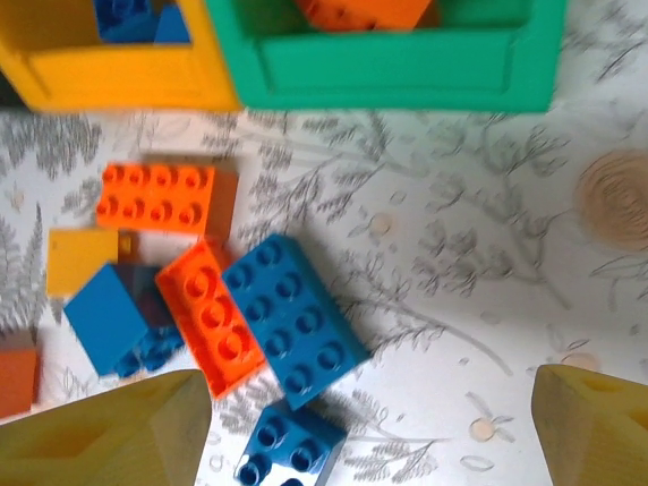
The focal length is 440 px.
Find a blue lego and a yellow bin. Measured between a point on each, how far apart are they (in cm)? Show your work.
Blue lego: pixel (292, 449), depth ~ 16.5 cm
Yellow bin: pixel (57, 61), depth ~ 19.7 cm
Offset across the image ~ 19.3 cm
Depth offset = 19.7 - 16.5 = 3.2 cm
Total distance = sqrt(offset across the image**2 + depth offset**2) = sqrt(19.3**2 + 3.2**2) = 19.6 cm
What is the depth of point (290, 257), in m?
0.180
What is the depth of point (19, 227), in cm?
25.3
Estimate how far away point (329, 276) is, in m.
0.194
